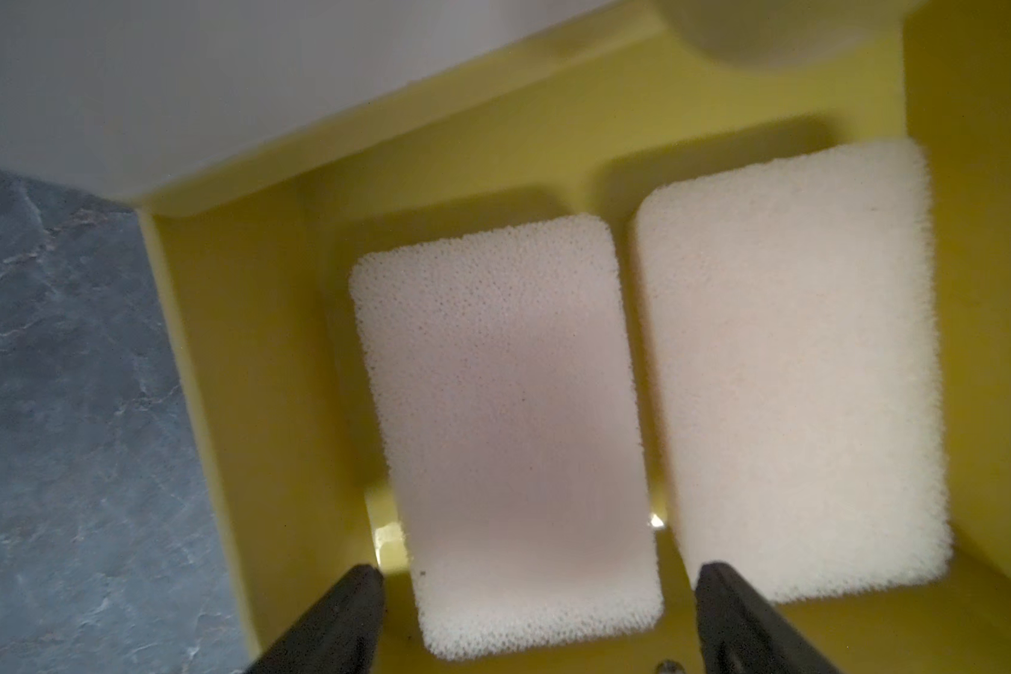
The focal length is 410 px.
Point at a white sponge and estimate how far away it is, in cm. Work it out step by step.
Pixel: (786, 252)
Opposite edges: (776, 161), (824, 595)
Apparent size = √((824 − 776)² + (595 − 161)²) = 437 px
Physical size ≈ 11.1 cm
Depth = focal length × physical size ÷ apparent size = 410 × 11.1 ÷ 437 = 10.4 cm
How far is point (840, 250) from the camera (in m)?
0.103
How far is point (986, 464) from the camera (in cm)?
11.2
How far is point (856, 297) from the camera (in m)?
0.104
